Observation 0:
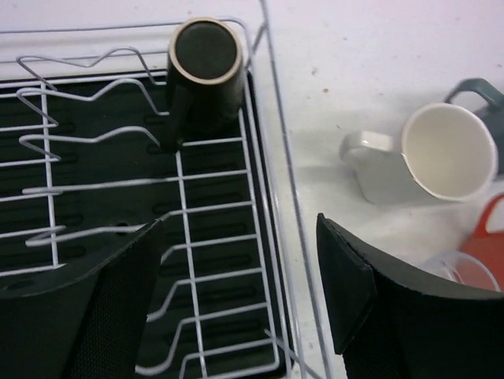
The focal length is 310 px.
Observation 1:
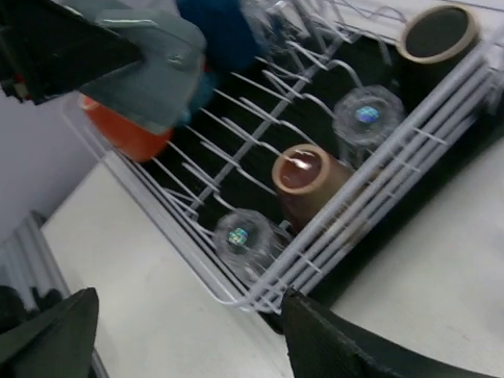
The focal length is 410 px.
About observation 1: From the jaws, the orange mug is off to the left as seen in the photo.
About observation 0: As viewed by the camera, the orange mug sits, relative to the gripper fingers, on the right.
